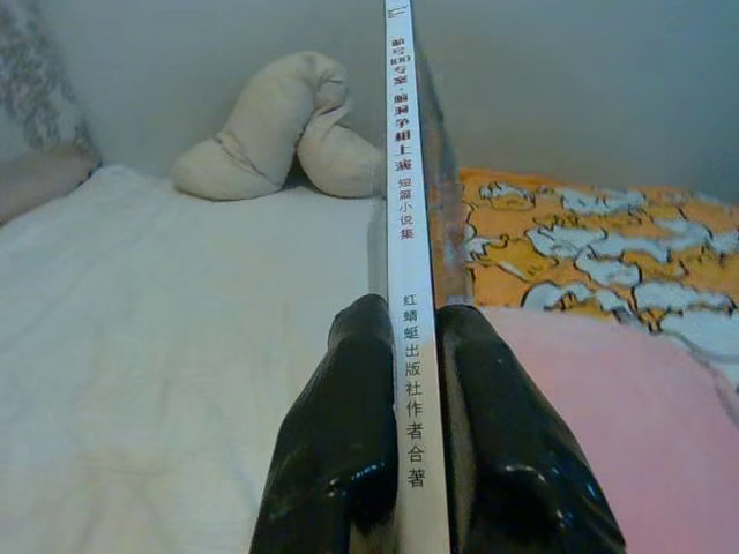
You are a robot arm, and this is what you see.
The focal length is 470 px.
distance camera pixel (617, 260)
Roughly 767 millimetres.
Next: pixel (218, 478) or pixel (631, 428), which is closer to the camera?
Pixel (631, 428).
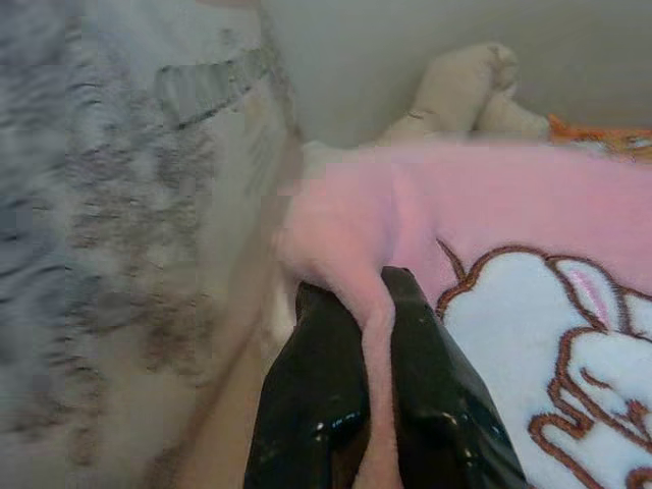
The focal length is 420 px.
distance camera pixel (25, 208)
Roughly 207 millimetres.
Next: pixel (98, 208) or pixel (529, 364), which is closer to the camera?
Pixel (529, 364).
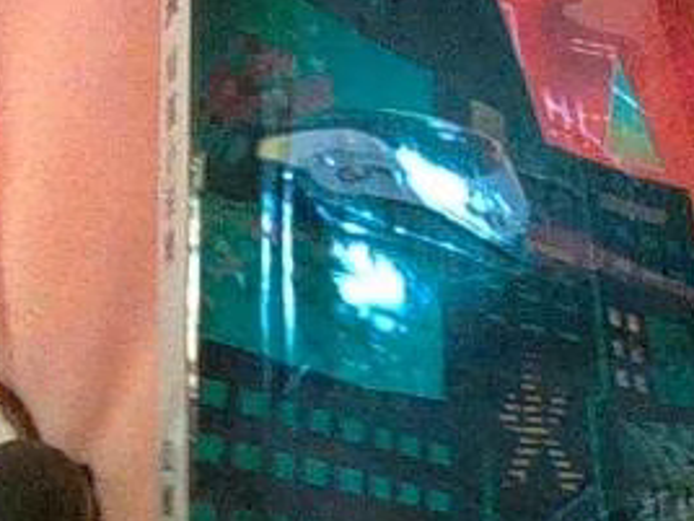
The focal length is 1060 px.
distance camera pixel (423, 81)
Roughly 106 millimetres.
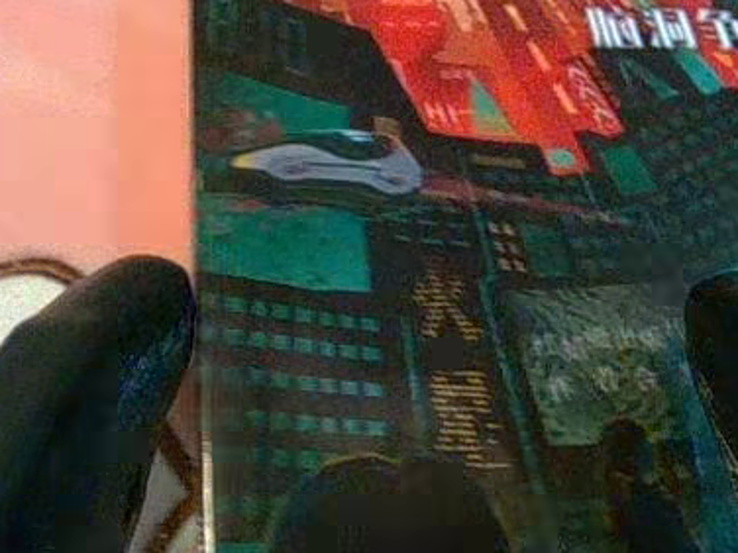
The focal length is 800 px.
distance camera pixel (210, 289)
Roughly 108 millimetres.
